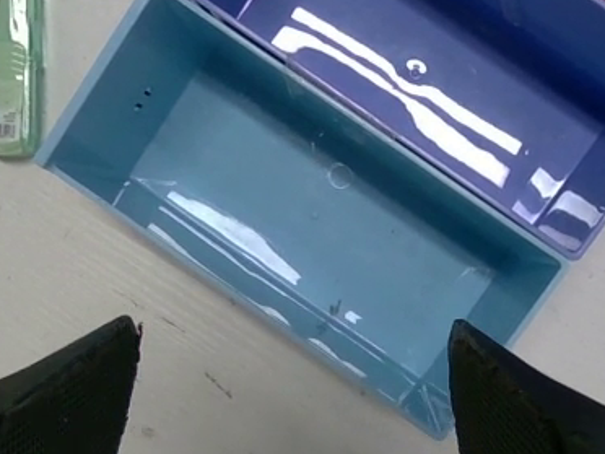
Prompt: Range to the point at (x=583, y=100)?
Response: Roughly 10.5 in from the viewpoint.

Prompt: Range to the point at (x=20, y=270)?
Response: Roughly 11.6 in from the viewpoint.

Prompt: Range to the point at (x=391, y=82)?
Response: Roughly 10.9 in from the viewpoint.

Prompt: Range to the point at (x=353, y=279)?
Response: Roughly 11.0 in from the viewpoint.

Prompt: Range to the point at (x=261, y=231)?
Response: Roughly 11.1 in from the viewpoint.

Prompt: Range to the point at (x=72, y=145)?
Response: Roughly 8.9 in from the viewpoint.

